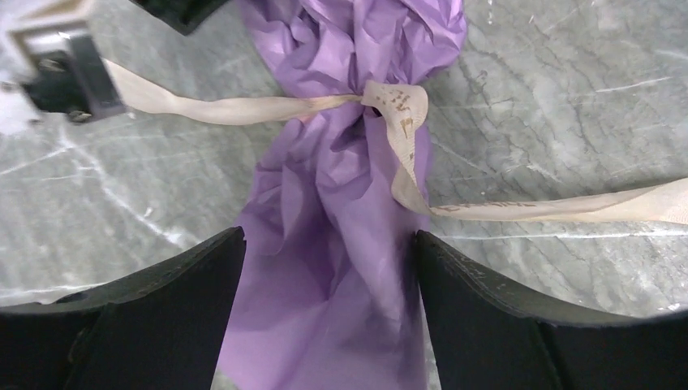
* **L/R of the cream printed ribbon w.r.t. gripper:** right
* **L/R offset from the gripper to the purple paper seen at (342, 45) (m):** 0.005 to the right
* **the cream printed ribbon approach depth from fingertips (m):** 0.026
